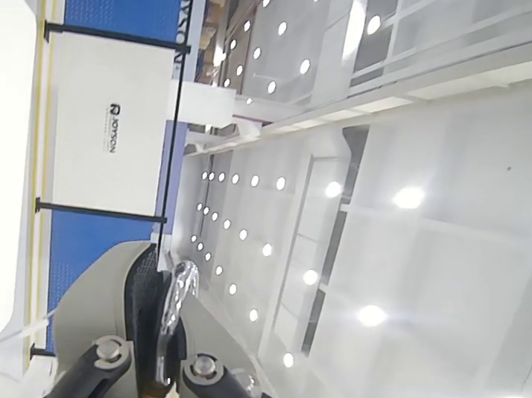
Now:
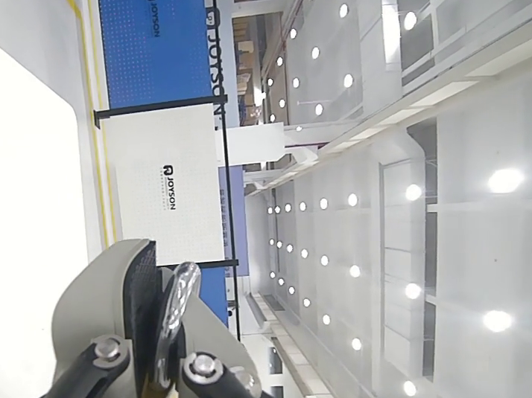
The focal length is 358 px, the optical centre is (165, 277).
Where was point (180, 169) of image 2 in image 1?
[127, 112]
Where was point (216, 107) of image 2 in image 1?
[175, 55]
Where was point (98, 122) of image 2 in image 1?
[48, 34]
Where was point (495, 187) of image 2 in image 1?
[400, 201]
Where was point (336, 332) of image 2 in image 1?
[238, 302]
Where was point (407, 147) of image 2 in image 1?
[338, 146]
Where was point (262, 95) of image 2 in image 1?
[222, 56]
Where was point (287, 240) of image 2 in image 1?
[214, 208]
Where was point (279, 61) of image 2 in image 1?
[246, 25]
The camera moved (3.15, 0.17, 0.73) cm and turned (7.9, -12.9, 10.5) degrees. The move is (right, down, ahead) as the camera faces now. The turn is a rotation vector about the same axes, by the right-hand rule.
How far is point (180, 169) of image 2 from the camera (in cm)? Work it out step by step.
In image 1: (127, 112)
Lens distortion: small
With the camera's turn undone = (127, 112) rotated by (-7.9, 12.9, -10.5) degrees = (184, 171)
Parallax in x = 184 − 180 = 4 px, too small to triangulate
Depth ≈ 310.7 cm
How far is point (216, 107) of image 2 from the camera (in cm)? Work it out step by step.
In image 1: (175, 55)
Lens distortion: small
With the camera's turn undone = (175, 55) rotated by (-7.9, 12.9, -10.5) degrees = (219, 109)
Parallax in x = 219 − 216 = 3 px, too small to triangulate
Depth ≈ 301.8 cm
